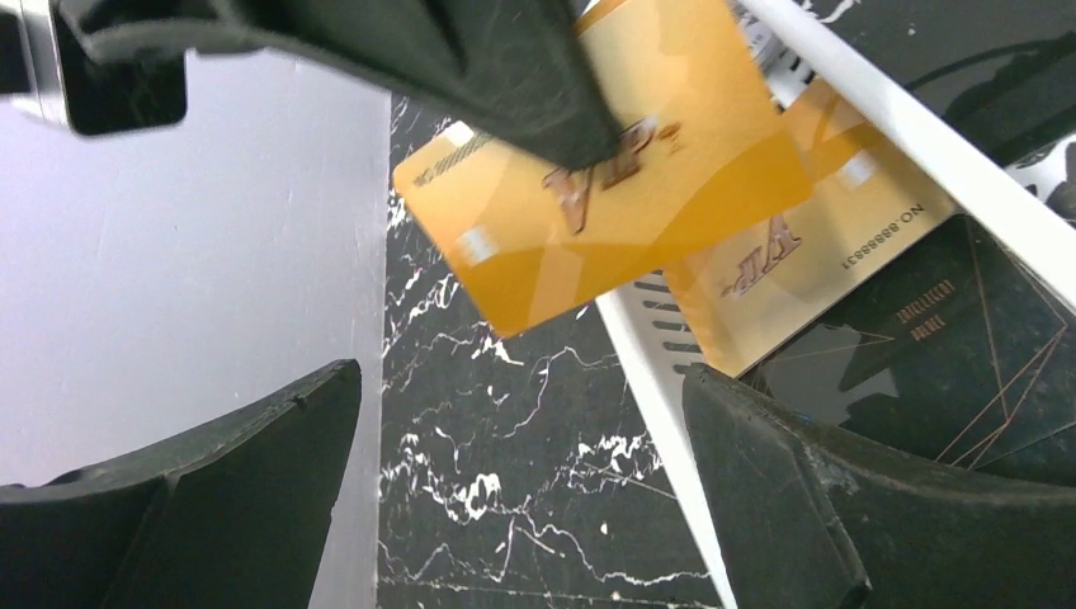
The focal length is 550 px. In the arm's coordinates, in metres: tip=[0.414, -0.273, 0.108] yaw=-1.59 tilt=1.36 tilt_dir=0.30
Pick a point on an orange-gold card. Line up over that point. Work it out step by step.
Orange-gold card: at (547, 234)
Where the gripper would land: (650, 392)
Offset right in the picture ≈ 0.024 m (measured in the arm's xy plane; from this camera angle, the point appears left of the landing spot)
Offset up in the picture ≈ 0.030 m
Picture right, in the arm's axes = (cos(yaw), sin(yaw)) = (cos(-1.59), sin(-1.59)) = (-0.019, -1.000)
Picture up, in the arm's axes = (-sin(yaw), cos(yaw)) = (1.000, -0.019)
Move = offset right · picture right + offset up · picture up = 0.024 · (-0.019, -1.000) + 0.030 · (1.000, -0.019) = (0.030, -0.025) m
Target = tip + move = (0.414, -0.273) + (0.030, -0.025) = (0.444, -0.298) m
Distance to move = √(0.030² + (-0.025)²) = 0.039 m
Lined up to begin with (within 0.02 m)? 0.039 ≥ 0.02, so no
